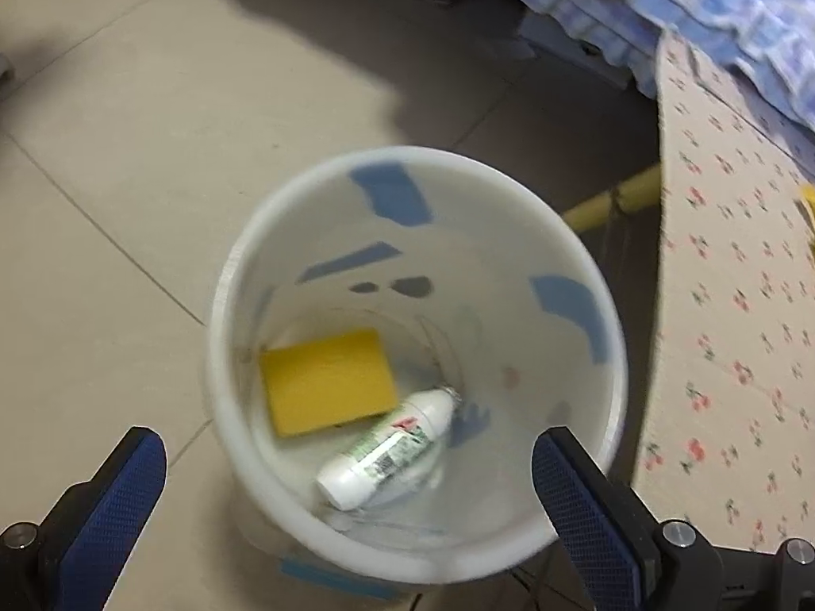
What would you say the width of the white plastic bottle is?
36 millimeters
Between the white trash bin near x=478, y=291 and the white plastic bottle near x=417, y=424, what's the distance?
103 millimeters
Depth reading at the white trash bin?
296 millimeters
